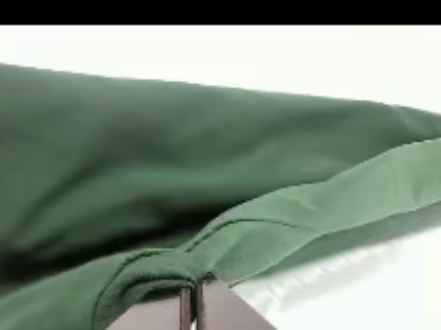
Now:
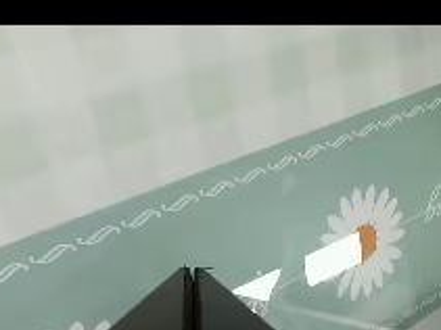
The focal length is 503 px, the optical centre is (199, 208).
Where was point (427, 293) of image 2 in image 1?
out of view
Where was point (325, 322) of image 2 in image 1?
out of view
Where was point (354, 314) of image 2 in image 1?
out of view
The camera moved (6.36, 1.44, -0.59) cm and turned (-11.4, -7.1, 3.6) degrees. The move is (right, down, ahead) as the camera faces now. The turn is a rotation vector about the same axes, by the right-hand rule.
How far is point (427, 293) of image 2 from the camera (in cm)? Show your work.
In image 1: out of view, so can't triangulate
Depth by eye ≈ 57.9 cm
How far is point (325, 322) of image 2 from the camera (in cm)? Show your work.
In image 1: out of view, so can't triangulate
Depth by eye ≈ 50.4 cm
